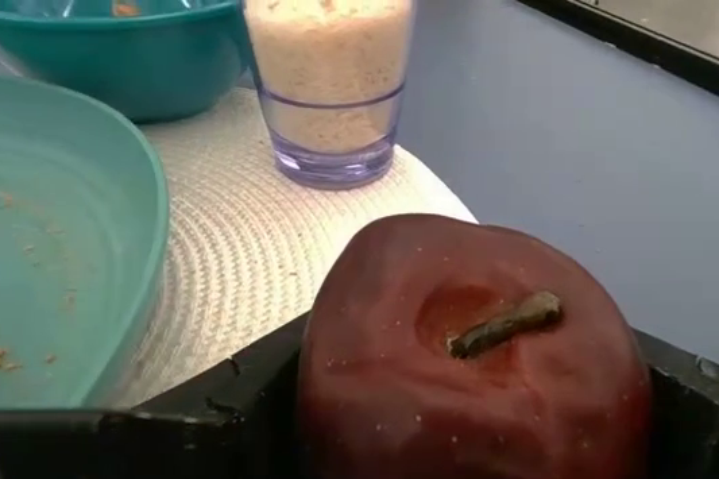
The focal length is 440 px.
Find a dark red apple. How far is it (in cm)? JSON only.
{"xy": [474, 378], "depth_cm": 6.4}
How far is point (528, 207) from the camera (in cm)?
20.2
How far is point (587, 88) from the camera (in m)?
0.307
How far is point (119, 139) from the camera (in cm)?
15.8
